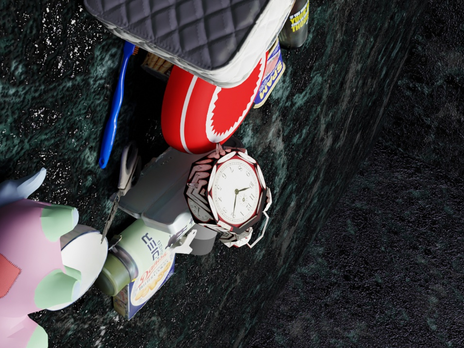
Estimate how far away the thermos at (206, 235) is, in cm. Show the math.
Edge pixels: (234, 136), (197, 255)
Physical span across the line of sight ≈ 24.6 cm
Apparent span = √((234 − 197)² + (255 − 136)²) = 125 px
Focal length ≈ 440 px
Depth = focal length × physical span / apparent span = 440 × 24.6 / 125 = 86.6 cm
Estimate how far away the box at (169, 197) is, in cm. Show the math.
Edge pixels: (175, 149), (149, 226)
Physical span across the line of sight ≈ 12.8 cm
Apparent span = √((175 − 149)² + (226 − 149)²) = 81 px
Depth = focal length × physical span / apparent span = 440 × 12.8 / 81 = 69.5 cm
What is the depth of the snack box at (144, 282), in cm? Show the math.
Edge pixels: (175, 254), (117, 312)
Physical span across the line of sight ≈ 15.5 cm
Apparent span = √((175 − 117)² + (312 − 254)²) = 82 px
Depth = focal length × physical span / apparent span = 440 × 15.5 / 82 = 83.2 cm
